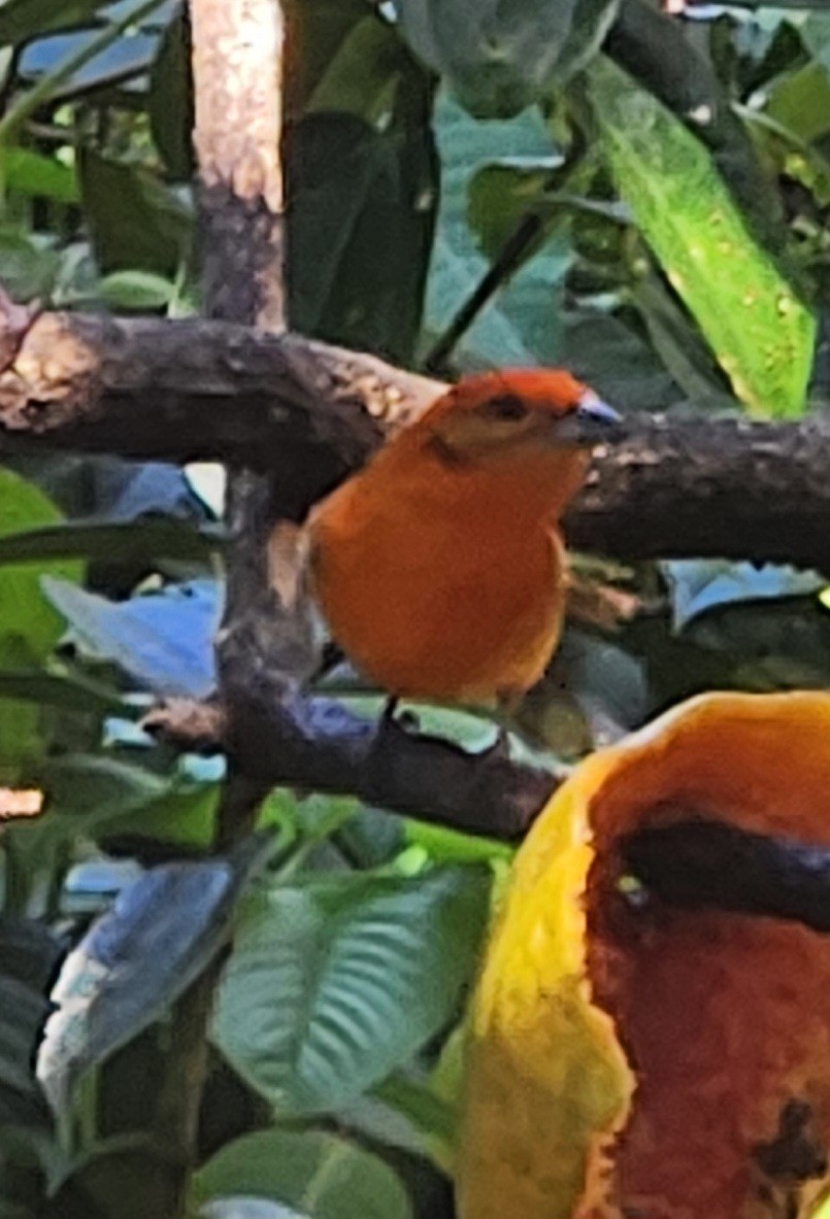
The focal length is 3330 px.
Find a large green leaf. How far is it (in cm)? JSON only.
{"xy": [707, 247], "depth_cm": 81.8}
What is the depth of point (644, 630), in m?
1.029
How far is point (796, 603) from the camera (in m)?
1.041
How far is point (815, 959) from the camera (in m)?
0.688
